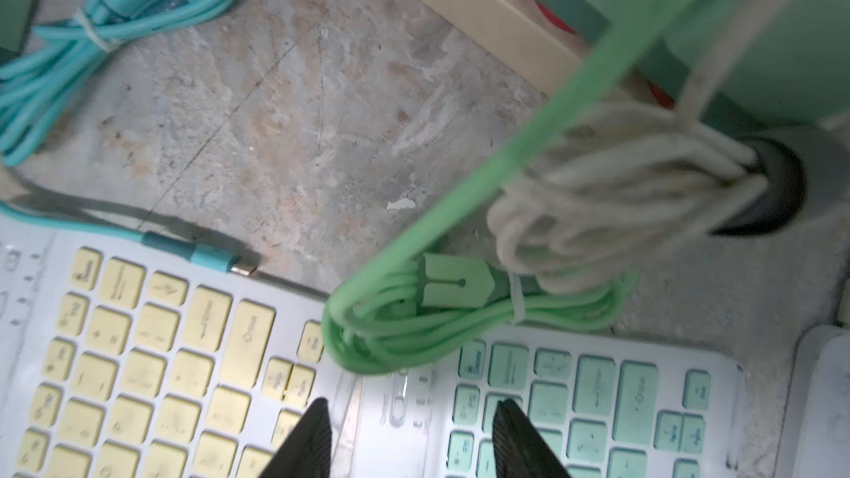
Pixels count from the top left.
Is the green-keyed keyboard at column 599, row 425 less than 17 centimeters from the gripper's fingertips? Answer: Yes
